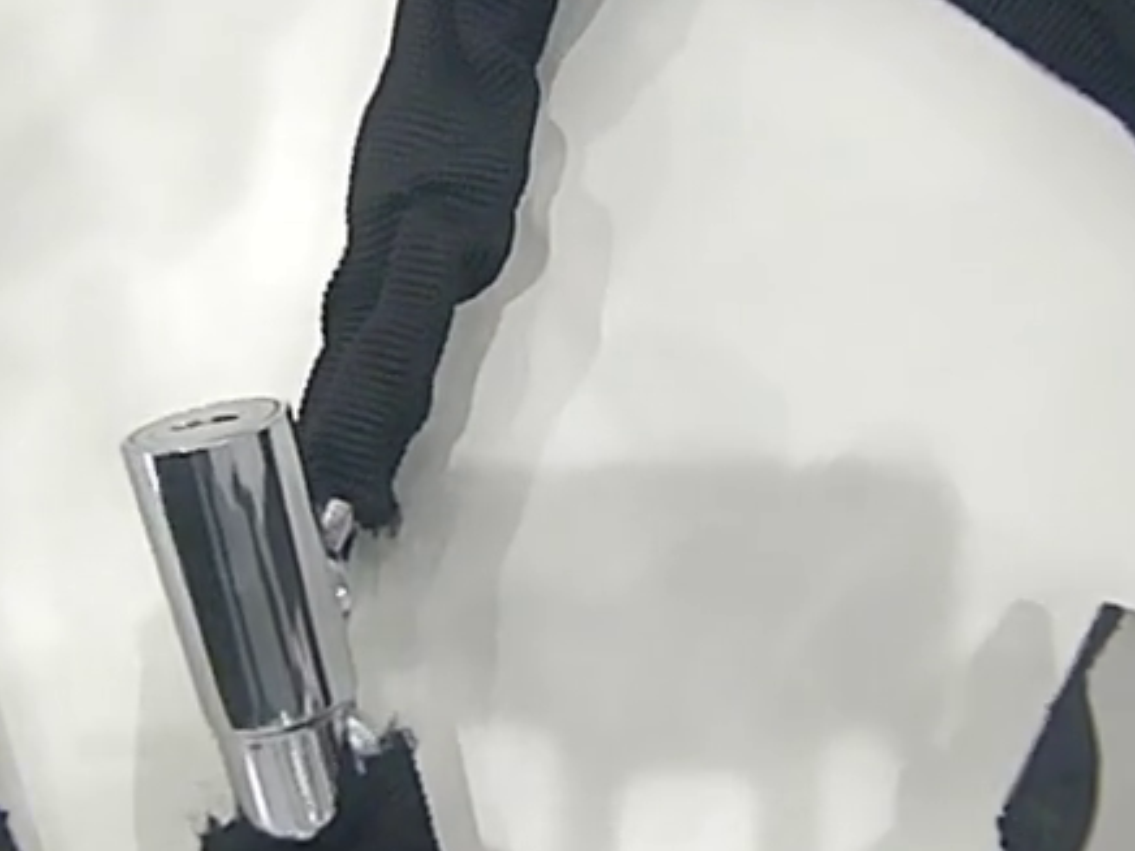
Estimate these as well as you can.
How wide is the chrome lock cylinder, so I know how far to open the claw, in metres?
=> ~0.018 m
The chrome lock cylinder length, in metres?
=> ~0.048 m
